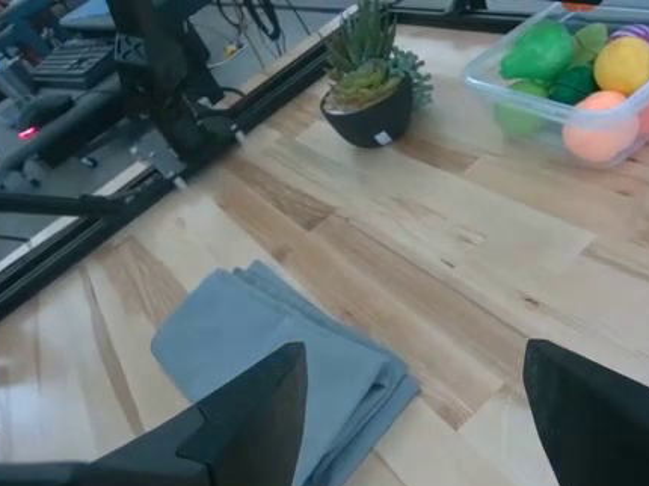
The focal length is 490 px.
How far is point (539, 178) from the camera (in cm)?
41.8
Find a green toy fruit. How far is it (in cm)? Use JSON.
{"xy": [538, 58], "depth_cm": 42.7}
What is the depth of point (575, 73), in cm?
41.8
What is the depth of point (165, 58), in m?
0.598
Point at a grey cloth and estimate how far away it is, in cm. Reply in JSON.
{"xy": [242, 314], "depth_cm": 42.4}
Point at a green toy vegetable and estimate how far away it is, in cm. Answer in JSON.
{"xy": [574, 85], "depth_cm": 41.6}
